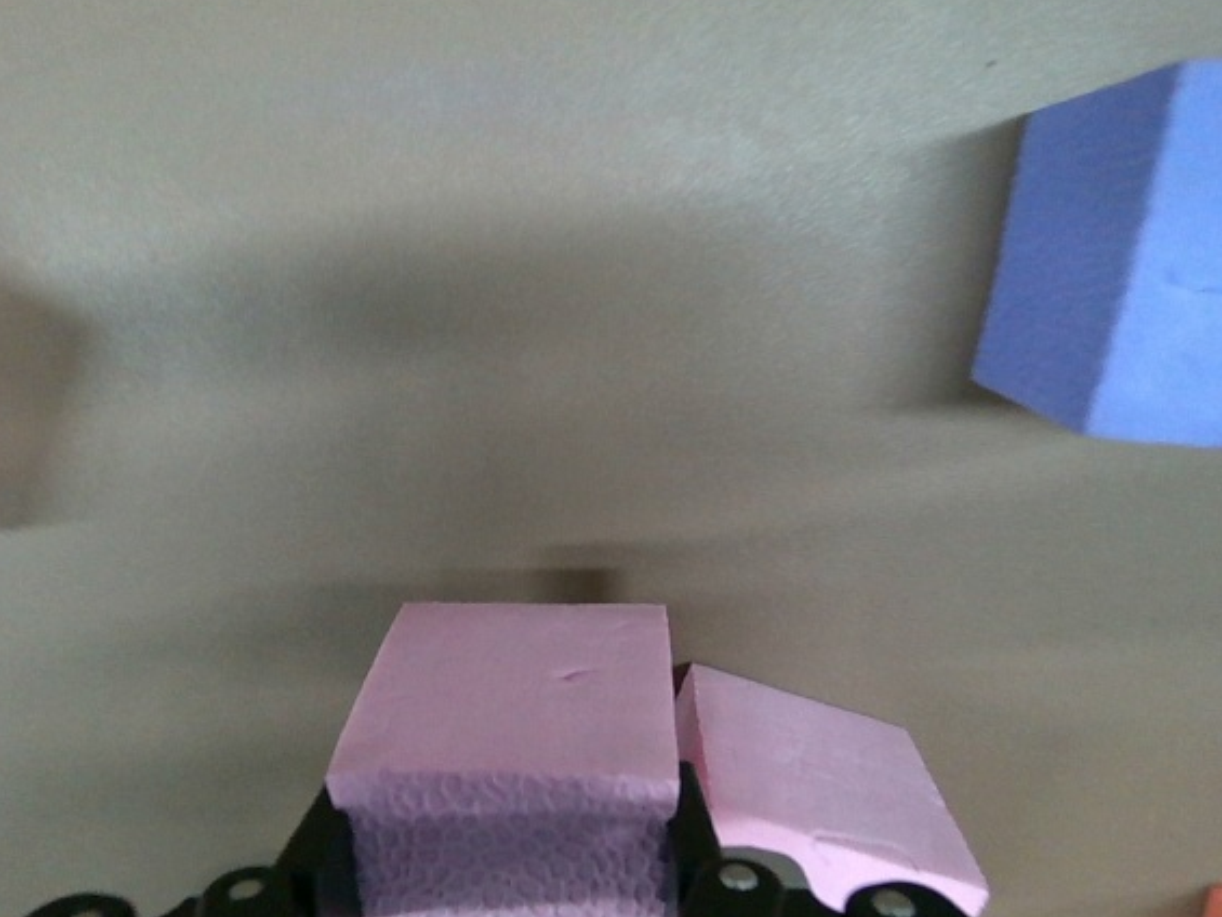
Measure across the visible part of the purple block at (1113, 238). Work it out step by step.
True size: about 6.1 cm
Edges: (1113, 87), (1113, 437)
Apparent size = 437 - 87 = 350 px
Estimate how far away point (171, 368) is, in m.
0.21
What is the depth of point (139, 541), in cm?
23.2
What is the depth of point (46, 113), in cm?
19.8
